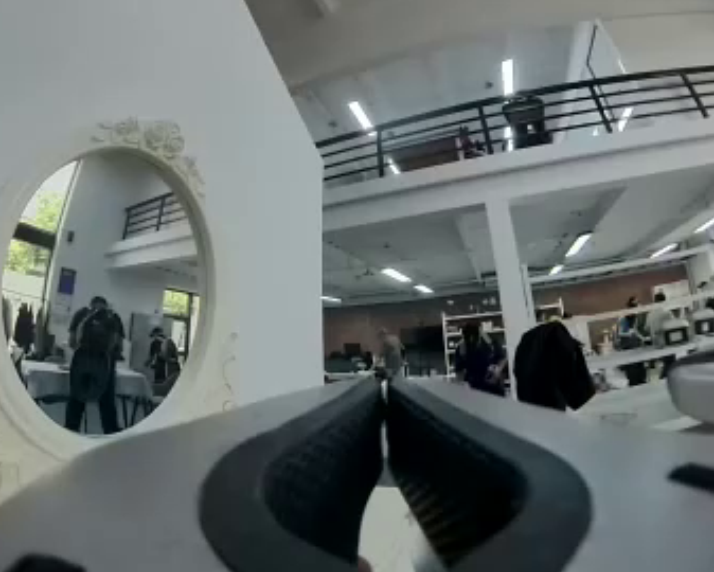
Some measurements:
Input: How far into the scene is the surface at (659, 172), counting from the camera?
A: 2.36m
B: 3.57m
Output: A
Input: how far between the surface at (609, 37) and the surface at (659, 172)
A: 2.63m
B: 8.08m
C: 1.50m
D: 4.61m
Output: A
Input: quick q: the surface at (376, 34) under 3m from the cam?
A: No
B: Yes
Output: A
Input: Depth of the surface at (592, 200) from the viewer?
A: 4.47m
B: 3.09m
Output: B
Input: Checking: how far is the surface at (376, 34) from the surface at (594, 24)?
A: 2.06m
B: 3.51m
Output: B
Input: Depth of the surface at (212, 325) from the viewer?
A: 1.39m
B: 0.77m
Output: B
